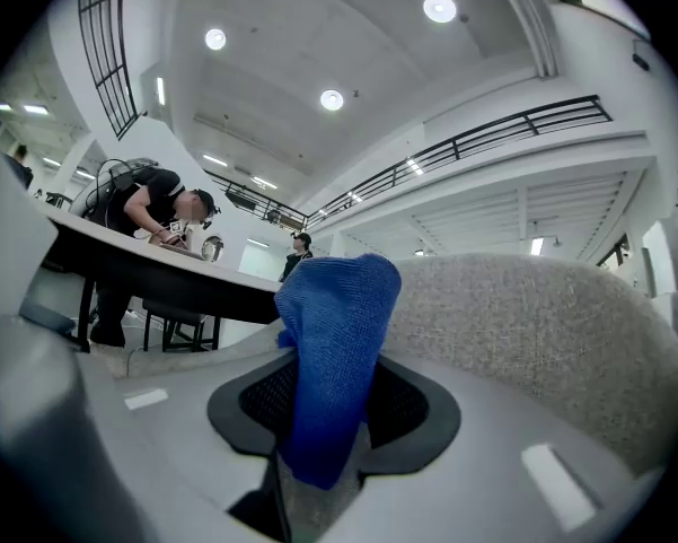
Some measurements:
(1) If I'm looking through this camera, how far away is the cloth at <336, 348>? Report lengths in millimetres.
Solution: Approximately 71 mm.
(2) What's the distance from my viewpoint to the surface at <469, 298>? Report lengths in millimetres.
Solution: Looks like 102 mm.
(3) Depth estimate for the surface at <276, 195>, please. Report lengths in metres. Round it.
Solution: It's about 8.46 m away.
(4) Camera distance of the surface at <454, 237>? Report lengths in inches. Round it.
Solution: Approximately 136 in.
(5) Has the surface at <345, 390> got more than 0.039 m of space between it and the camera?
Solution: yes
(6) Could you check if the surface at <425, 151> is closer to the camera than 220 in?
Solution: yes
